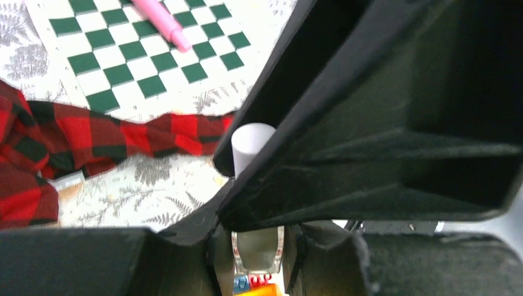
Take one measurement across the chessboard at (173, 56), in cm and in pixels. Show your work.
Actual size ~ 32.4 cm
Edges: (55, 56), (256, 56)
Size in the image = 256 - 55 = 201 px
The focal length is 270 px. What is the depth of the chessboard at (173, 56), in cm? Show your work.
Depth = focal length * actual size / size in the image = 270 * 32.4 / 201 = 43.5 cm
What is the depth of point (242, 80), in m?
0.476
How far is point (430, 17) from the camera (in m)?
0.044
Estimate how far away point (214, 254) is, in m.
0.072
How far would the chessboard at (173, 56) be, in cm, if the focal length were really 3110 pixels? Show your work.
Depth = focal length * actual size / size in the image = 3110 * 32.4 / 201 = 501.3 cm
